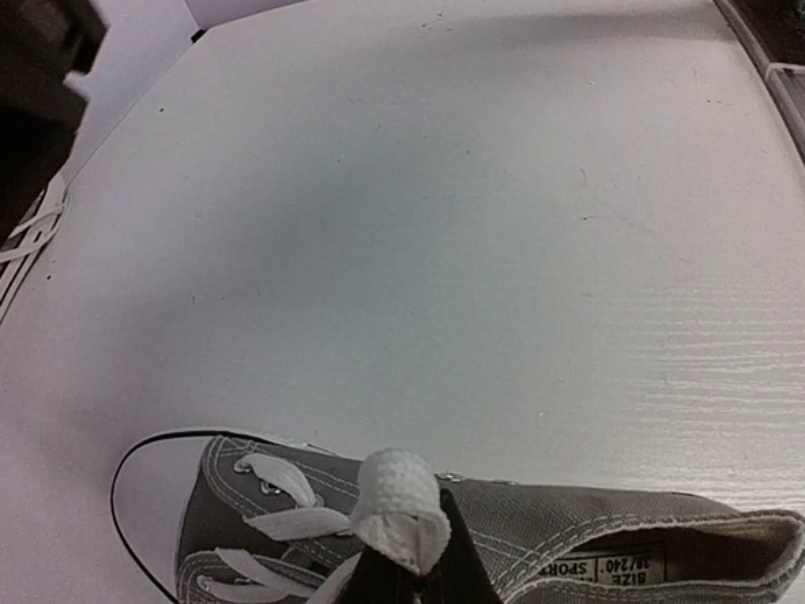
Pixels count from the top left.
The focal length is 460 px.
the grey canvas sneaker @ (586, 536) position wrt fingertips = Right by 4.0 centimeters, down by 1.5 centimeters, back by 0.3 centimeters.
